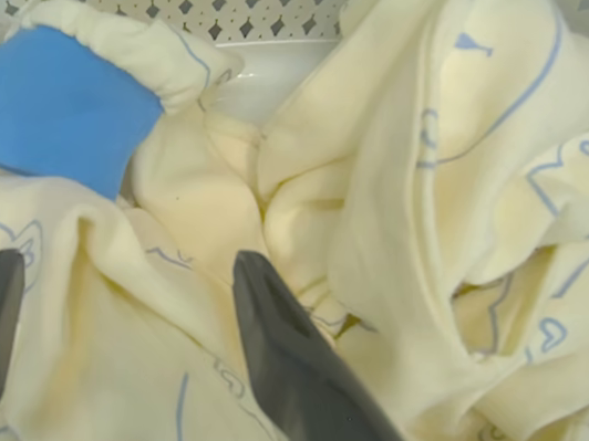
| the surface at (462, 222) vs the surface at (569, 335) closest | The surface at (462, 222). |
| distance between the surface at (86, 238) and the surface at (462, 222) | 9cm. |
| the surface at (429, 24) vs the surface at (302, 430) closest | The surface at (302, 430). |
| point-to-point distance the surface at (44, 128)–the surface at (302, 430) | 12cm. |
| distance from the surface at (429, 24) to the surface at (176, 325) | 10cm. |
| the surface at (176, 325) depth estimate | 15cm. |
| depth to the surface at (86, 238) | 13cm. |
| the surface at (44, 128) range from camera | 15cm. |
